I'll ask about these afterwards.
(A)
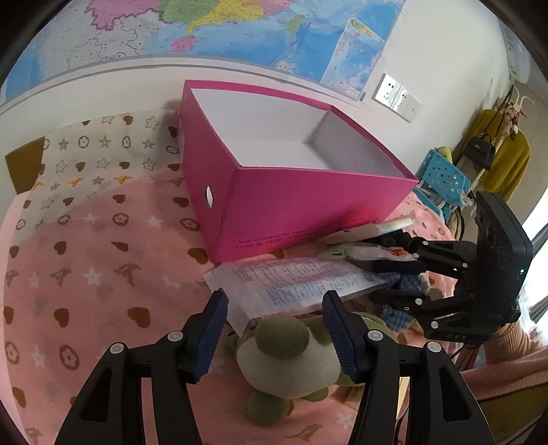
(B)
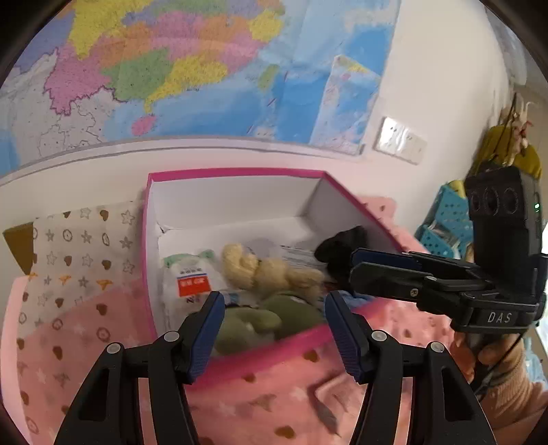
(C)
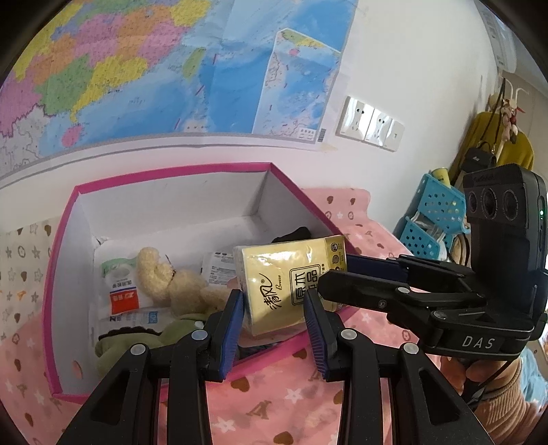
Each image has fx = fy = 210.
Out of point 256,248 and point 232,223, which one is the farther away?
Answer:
point 232,223
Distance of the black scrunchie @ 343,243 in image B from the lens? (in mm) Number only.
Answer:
273
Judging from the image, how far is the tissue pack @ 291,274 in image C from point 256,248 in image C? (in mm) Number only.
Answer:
26
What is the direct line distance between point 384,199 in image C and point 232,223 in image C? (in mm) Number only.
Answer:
526
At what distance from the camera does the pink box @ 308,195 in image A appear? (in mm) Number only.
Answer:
162
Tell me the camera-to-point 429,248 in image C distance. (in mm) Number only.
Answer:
706
